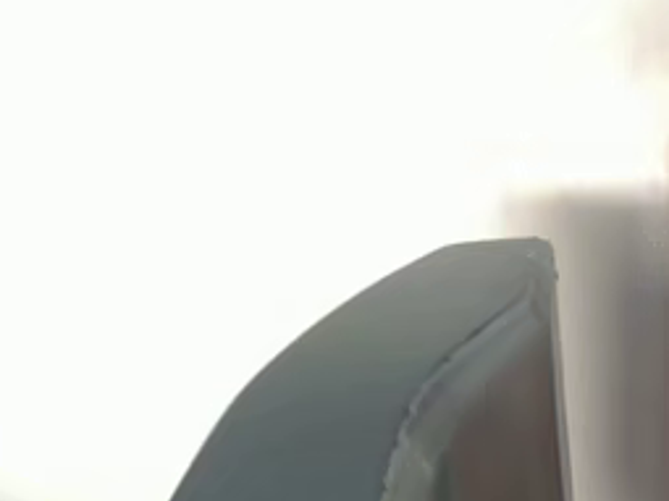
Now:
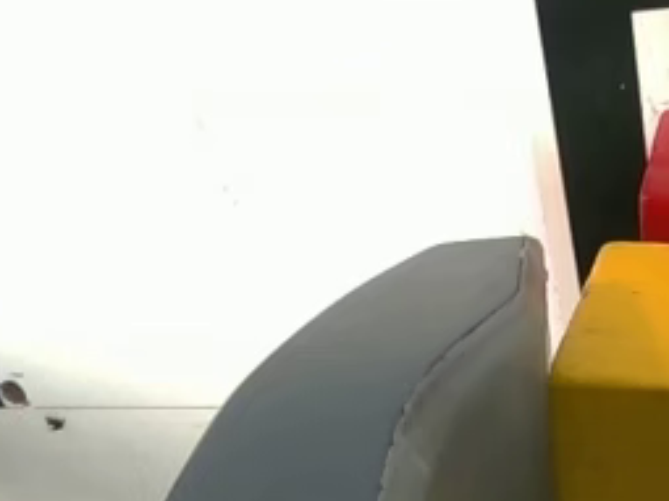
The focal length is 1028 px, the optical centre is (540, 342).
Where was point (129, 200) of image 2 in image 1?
[190, 373]
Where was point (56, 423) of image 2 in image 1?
out of view
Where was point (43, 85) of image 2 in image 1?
[115, 244]
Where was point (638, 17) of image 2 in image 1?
out of view
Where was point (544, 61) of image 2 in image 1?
out of view
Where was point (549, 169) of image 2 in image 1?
out of view
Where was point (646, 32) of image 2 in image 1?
out of view
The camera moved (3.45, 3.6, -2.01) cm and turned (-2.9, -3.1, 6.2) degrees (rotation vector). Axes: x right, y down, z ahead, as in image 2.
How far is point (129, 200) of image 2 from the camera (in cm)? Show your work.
Same point in image 1: (190, 373)
Lens distortion: small
With the camera's turn undone = (190, 373) rotated by (2.9, 3.1, -6.2) degrees = (254, 355)
Parallax in y = 355 - 200 = 155 px
Pixels from centre = 355 - 342 = 13 px
Depth = (focal length * move down - pixels from centre * move ahead) / parallax = (1028 * 3.6 - 13 * (-2.01)) / 155 = (3700.8 - (-26.13)) / 155 = 3726.93 / 155 = 24.0 cm
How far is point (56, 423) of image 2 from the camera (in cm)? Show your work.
Same point in image 1: out of view, so can't triangulate
Depth: about 28.5 cm
